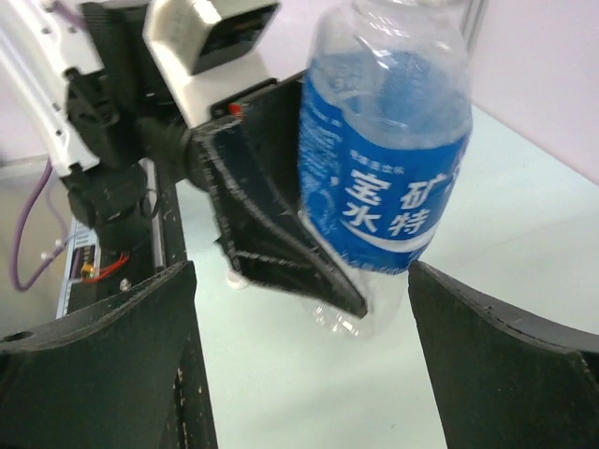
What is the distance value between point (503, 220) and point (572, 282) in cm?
13.1

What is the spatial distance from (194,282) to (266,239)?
57 millimetres

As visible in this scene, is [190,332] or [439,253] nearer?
[190,332]

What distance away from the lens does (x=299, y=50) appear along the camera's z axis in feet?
2.431

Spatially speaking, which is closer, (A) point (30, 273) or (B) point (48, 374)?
(B) point (48, 374)

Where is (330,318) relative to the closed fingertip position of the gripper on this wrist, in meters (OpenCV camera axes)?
(0.034, 0.094, 0.293)

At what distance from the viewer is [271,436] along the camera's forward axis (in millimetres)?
347

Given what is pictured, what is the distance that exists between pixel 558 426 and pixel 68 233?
627mm

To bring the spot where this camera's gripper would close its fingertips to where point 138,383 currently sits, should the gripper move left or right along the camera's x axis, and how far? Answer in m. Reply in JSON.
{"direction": "left", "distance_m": 0.043}

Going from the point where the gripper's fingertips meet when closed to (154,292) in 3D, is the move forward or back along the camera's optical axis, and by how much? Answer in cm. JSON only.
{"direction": "back", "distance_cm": 4.1}

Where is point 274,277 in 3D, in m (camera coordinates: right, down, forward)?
(-0.017, 0.030, 0.217)

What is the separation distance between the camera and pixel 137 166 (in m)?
0.451

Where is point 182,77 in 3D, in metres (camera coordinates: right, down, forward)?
(-0.059, -0.072, 0.175)

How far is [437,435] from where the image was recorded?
34.6 cm

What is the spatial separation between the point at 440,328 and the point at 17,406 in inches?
4.12

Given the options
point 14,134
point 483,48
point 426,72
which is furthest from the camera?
point 483,48

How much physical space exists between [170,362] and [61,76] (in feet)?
0.880

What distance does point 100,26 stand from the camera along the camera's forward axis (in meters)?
0.207

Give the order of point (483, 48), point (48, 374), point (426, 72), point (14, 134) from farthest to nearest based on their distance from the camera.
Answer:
point (483, 48) → point (14, 134) → point (426, 72) → point (48, 374)

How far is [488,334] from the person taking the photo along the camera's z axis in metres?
0.085

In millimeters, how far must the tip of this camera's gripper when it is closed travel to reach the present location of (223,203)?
62

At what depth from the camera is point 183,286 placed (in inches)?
5.27

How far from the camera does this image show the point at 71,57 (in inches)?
11.23

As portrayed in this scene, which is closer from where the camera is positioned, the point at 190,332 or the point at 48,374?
the point at 48,374

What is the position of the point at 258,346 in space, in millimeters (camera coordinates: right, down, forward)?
(-51, 136, 415)

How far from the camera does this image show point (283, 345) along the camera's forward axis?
41.6 cm

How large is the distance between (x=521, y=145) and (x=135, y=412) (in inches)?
32.65
